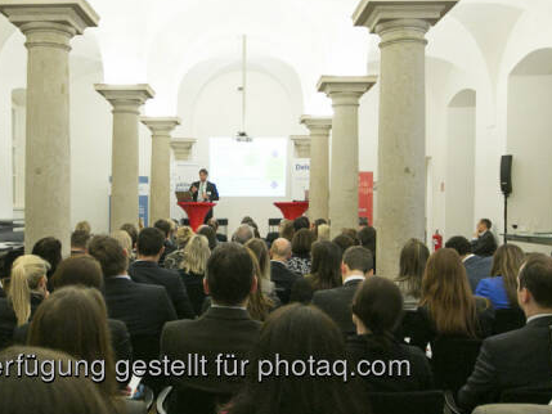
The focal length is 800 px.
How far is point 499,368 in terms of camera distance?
129 inches

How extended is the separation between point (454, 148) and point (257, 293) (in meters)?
14.4

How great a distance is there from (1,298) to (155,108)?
1253cm

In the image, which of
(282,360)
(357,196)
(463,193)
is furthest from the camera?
(463,193)

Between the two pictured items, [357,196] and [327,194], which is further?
[327,194]

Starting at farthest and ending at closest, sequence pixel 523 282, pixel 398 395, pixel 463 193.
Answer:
1. pixel 463 193
2. pixel 523 282
3. pixel 398 395

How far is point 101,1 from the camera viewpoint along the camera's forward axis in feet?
38.3

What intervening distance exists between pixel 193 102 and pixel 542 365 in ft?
62.0

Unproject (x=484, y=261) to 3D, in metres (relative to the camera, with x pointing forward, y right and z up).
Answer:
(6.13, 1.51, -0.41)

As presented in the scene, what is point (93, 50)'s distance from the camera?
16627mm

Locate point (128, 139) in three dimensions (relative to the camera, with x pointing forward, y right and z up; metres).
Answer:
(12.44, -2.31, 1.05)

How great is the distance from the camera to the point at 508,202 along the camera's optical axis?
1410cm

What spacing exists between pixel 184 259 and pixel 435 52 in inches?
428

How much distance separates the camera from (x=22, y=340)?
10.7ft

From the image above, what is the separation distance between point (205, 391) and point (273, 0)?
12.8 metres

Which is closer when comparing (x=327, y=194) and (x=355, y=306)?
(x=355, y=306)

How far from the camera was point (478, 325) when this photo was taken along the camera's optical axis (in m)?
4.27

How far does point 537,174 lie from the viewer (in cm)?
1388

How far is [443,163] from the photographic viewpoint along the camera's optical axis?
1827 cm

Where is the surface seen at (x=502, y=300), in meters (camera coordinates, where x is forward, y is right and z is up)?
(5.00, 1.34, -0.57)

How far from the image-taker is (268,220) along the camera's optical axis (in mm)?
21382

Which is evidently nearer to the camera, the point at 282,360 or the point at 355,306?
the point at 282,360

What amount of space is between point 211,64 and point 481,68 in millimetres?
7857
